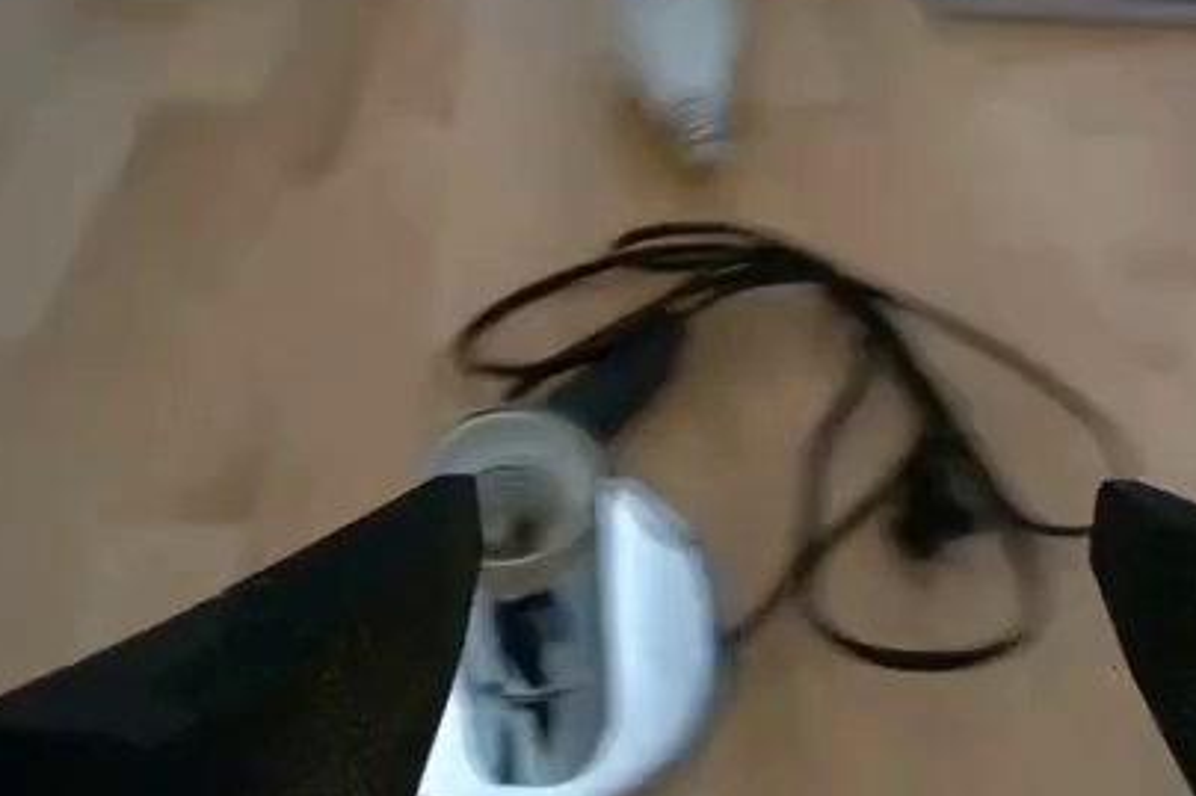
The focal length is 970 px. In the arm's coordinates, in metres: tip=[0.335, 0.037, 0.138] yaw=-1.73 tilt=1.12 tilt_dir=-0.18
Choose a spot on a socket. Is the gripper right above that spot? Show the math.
Socket: at (534, 611)
Spot straight below the gripper: below the picture
Offset right in the picture ~ -0.038 m
Offset up in the picture ~ 0.036 m
Picture right, in the arm's axes = (cos(yaw), sin(yaw)) = (cos(-1.73), sin(-1.73)) = (-0.159, -0.987)
Picture up, in the arm's axes = (-sin(yaw), cos(yaw)) = (0.987, -0.159)
Move = offset right * picture right + offset up * picture up = -0.038 * (-0.159, -0.987) + 0.036 * (0.987, -0.159) = (0.042, 0.032) m
Target = tip + move = (0.335, 0.037) + (0.042, 0.032) = (0.377, 0.069) m
Length of the move = sqrt(0.042**2 + 0.032**2) = 0.053 m
Lined up (within 0.02 m)? 0.053 >= 0.02, so no
